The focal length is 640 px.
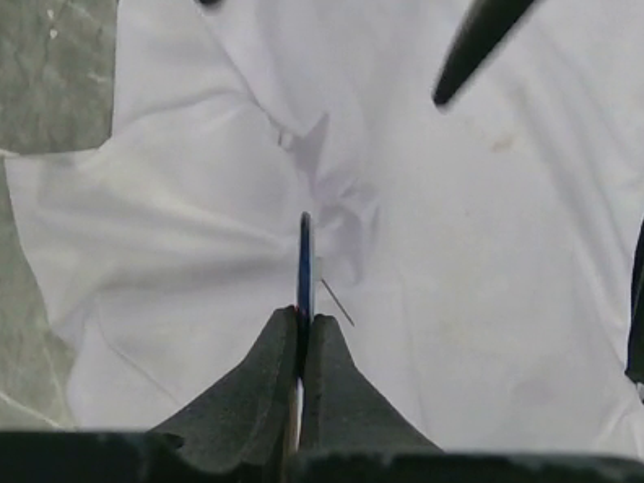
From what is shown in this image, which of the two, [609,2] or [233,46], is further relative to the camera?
[609,2]

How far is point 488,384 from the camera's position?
38.5 centimetres

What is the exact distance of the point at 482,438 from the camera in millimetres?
381

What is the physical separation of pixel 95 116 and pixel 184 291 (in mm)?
107

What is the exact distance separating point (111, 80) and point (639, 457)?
0.374 meters

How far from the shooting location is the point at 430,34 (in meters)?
0.385

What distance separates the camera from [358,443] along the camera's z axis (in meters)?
0.076

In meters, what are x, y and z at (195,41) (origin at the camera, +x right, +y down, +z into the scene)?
(-0.070, -0.111, 0.356)

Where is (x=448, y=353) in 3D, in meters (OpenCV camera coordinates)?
(0.076, 0.068, 0.381)

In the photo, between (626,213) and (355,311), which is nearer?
(355,311)

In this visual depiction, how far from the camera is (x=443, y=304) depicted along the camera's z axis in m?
0.382

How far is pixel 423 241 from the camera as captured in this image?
1.250 feet

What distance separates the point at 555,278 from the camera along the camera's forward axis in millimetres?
397

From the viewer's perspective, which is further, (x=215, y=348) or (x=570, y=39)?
(x=570, y=39)

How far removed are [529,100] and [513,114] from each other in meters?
0.014

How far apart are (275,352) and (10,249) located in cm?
27.1

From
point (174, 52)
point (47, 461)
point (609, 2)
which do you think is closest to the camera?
point (47, 461)

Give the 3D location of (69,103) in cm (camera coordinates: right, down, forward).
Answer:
(-13.6, -7.4, 34.6)

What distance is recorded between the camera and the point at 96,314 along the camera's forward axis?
0.291 meters

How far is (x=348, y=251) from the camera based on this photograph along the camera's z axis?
1.050 feet

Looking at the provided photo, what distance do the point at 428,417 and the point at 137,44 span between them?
270mm

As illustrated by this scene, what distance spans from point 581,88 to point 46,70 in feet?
1.046

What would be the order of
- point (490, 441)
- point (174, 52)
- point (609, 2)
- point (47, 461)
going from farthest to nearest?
point (609, 2) → point (490, 441) → point (174, 52) → point (47, 461)
